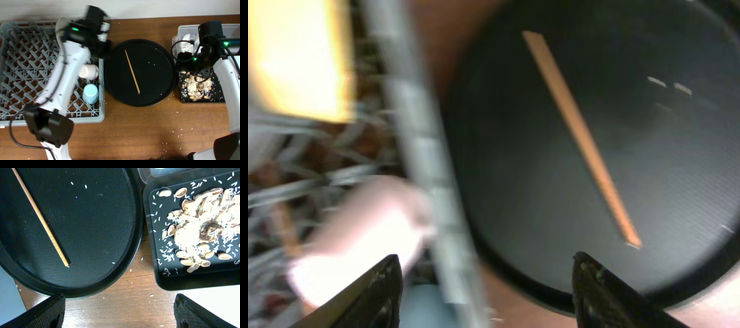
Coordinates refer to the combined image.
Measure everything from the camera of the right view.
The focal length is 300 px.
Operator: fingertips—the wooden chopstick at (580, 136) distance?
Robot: 23.6 cm.
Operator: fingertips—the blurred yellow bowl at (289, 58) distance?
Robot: 16.2 cm.
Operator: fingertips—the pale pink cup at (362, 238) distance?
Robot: 13.1 cm.
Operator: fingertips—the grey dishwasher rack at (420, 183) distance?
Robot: 14.9 cm.
